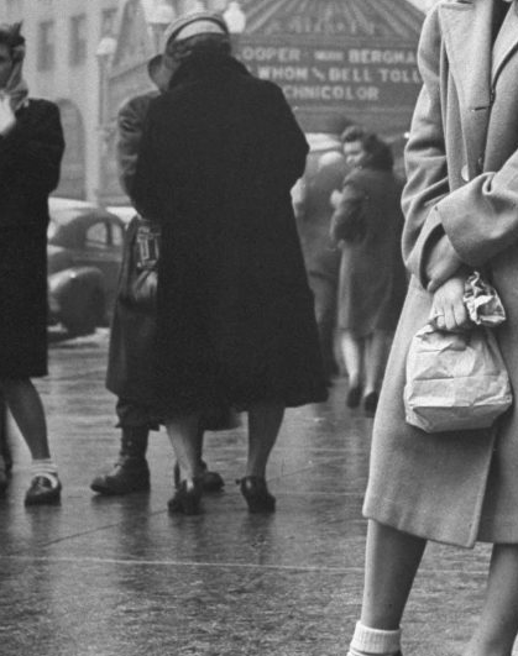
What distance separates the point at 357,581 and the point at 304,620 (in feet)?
1.87

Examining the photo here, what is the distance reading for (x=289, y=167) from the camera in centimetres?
723

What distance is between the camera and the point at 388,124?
3272 centimetres

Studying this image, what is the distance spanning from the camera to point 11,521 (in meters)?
6.86

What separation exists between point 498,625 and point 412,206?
854 millimetres

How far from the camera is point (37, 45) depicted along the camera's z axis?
2573 inches

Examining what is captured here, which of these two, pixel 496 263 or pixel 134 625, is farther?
pixel 134 625

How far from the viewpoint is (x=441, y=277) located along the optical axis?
383 centimetres

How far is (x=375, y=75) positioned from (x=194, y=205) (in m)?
26.0

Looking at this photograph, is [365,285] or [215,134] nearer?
[215,134]

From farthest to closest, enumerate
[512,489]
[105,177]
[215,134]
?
[105,177] → [215,134] → [512,489]

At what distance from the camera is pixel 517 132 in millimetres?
3856

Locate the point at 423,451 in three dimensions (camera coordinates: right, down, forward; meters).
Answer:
(0.32, 0.24, 3.87)

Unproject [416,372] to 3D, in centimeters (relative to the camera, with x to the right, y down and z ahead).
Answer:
(30, 9, 380)

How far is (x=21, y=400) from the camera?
7431mm

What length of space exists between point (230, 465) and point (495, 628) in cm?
497

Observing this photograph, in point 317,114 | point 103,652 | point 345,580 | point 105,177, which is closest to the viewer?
point 103,652

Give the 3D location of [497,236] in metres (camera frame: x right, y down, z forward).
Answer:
(0.45, -0.17, 3.73)

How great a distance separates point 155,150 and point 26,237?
0.68 m

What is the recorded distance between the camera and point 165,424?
731 centimetres

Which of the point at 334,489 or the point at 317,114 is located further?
the point at 317,114

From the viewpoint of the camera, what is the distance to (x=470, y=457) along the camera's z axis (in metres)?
3.81

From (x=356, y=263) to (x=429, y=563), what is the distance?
21.3 feet
